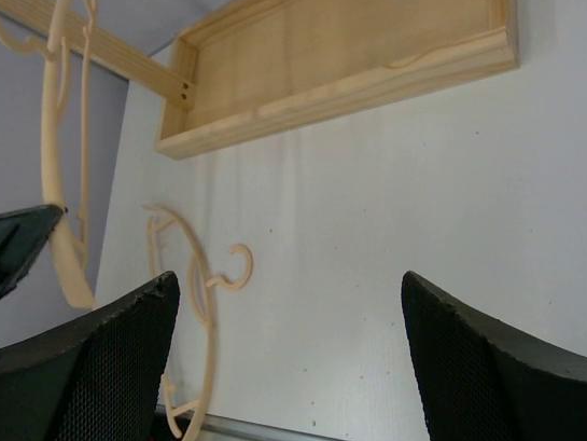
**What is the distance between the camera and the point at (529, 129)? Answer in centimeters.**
39.7 centimetres.

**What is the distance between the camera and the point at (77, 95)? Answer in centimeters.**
94.5 centimetres.

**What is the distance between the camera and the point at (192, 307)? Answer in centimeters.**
64.1 centimetres.

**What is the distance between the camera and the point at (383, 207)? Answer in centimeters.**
47.7 centimetres.

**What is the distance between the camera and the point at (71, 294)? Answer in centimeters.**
38.8 centimetres.

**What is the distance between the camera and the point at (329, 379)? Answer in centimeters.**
46.8 centimetres.

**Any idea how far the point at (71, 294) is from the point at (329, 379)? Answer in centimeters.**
27.8 centimetres.

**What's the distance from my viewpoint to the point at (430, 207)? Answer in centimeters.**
44.1 centimetres.

